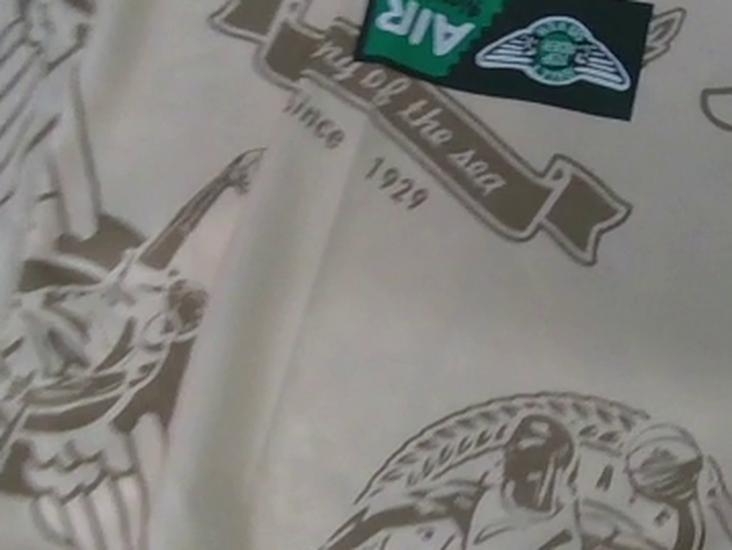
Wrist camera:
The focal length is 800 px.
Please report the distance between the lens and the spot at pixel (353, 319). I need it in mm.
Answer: Around 215 mm
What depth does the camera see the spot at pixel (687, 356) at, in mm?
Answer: Around 198 mm
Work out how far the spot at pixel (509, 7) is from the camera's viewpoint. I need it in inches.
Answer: Around 8.9 in
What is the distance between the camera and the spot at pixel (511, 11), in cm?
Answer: Around 22.6 cm
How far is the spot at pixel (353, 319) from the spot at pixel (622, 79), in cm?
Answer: Around 9.7 cm
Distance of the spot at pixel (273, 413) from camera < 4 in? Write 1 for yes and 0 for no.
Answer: 0
